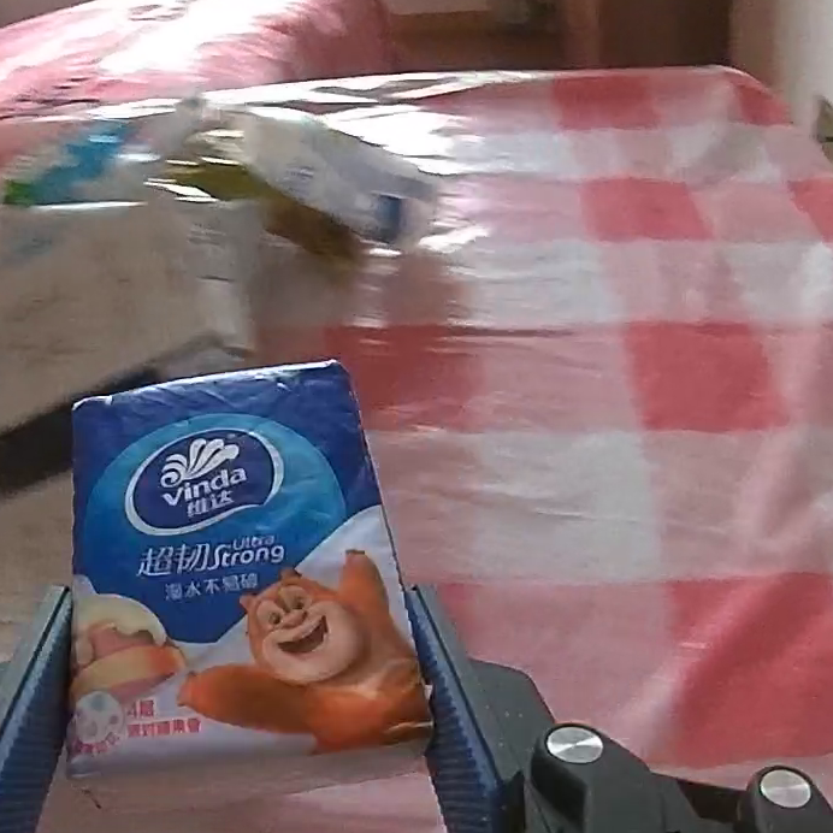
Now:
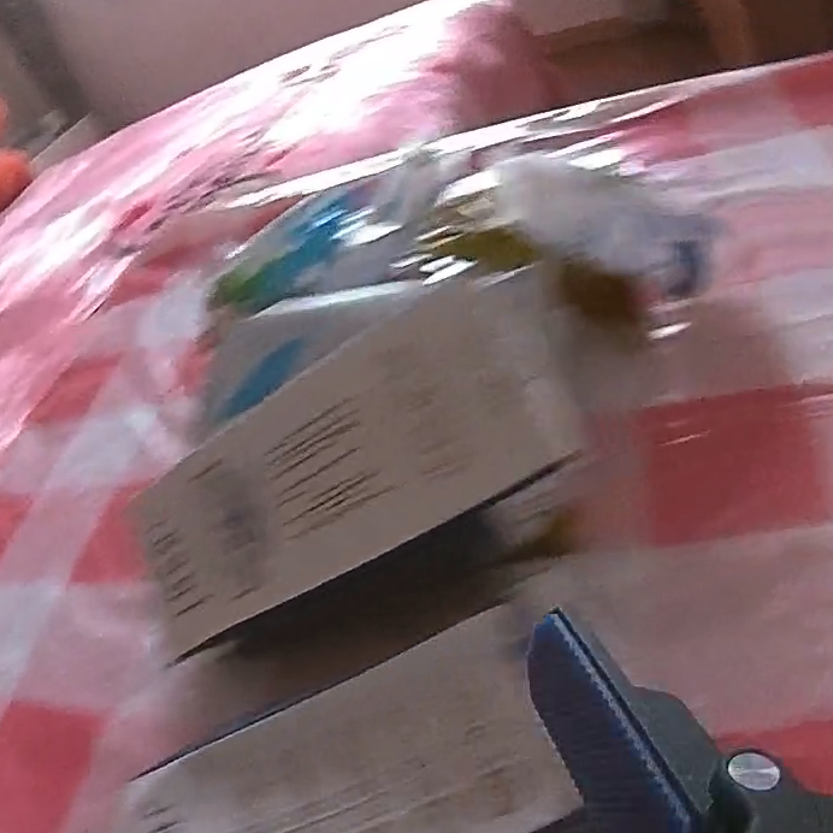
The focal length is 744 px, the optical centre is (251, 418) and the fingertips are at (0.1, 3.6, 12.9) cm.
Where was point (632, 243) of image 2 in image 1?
[346, 191]
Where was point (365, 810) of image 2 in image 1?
[37, 590]
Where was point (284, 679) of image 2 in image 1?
out of view
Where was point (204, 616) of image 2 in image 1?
out of view
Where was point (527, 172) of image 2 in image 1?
[263, 122]
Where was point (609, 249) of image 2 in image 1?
[321, 193]
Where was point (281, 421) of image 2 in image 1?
[15, 293]
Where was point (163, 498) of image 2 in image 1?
out of view
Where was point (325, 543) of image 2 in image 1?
[32, 387]
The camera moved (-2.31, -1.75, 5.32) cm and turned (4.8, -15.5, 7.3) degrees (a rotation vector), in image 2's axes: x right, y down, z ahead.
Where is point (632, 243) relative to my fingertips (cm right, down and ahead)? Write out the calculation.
In image 1: (346, 191)
Lens distortion: too large to triangulate
Depth ≈ 20.8 cm
Right of the camera ≈ 12.0 cm
Down from the camera ≈ -5.5 cm
From the fingertips = (right, down, depth) - fingertips = (12.0, -5.5, 20.8) - (0.1, 3.6, 12.9) = (11.9, -9.1, 7.9) cm
Between the fingers? no
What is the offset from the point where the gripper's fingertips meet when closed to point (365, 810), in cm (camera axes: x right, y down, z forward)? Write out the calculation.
In image 1: (37, 590)
Lens distortion: too large to triangulate
Depth ≈ 14.5 cm
Right of the camera ≈ 2.5 cm
Down from the camera ≈ 8.6 cm
From the fingertips = (right, down, depth) - fingertips = (2.5, 8.6, 14.5) - (0.1, 3.6, 12.9) = (2.4, 5.0, 1.6) cm
Between the fingers? no
